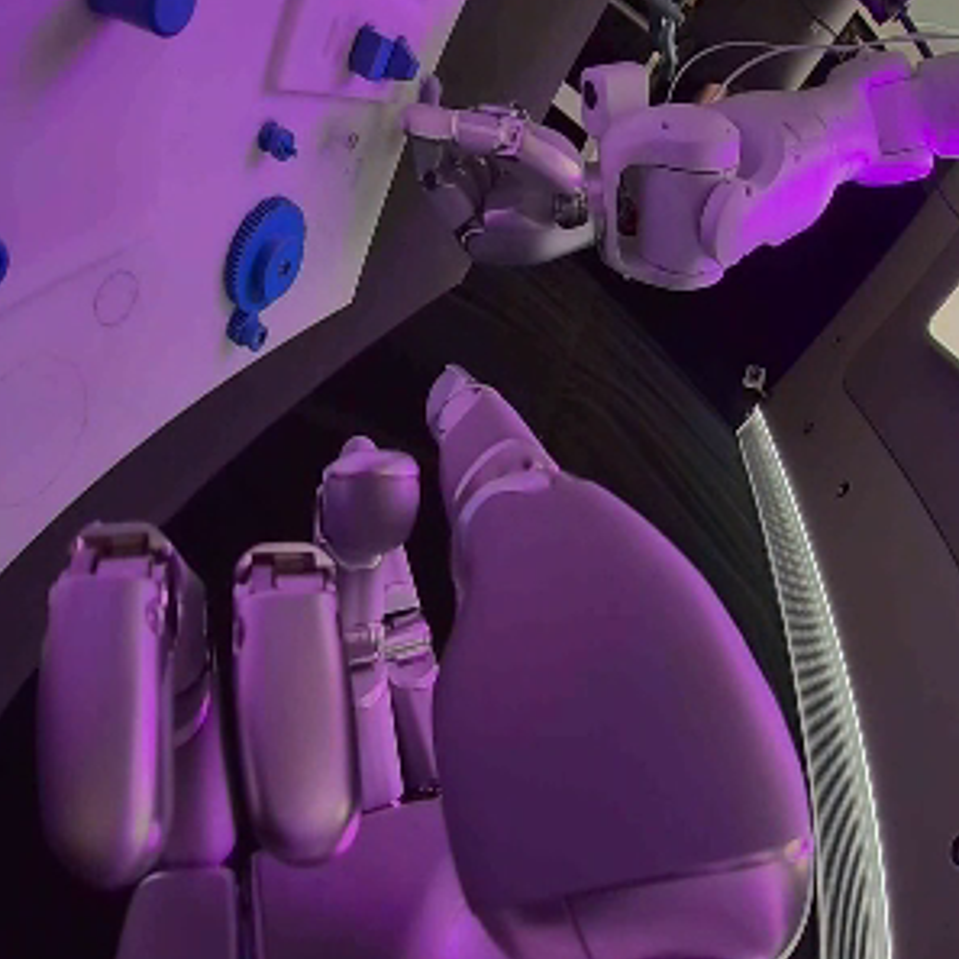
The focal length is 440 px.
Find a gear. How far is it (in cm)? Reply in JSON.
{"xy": [263, 259], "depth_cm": 21.2}
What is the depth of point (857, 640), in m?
1.321
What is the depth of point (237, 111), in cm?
14.4
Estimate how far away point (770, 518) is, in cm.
212.7
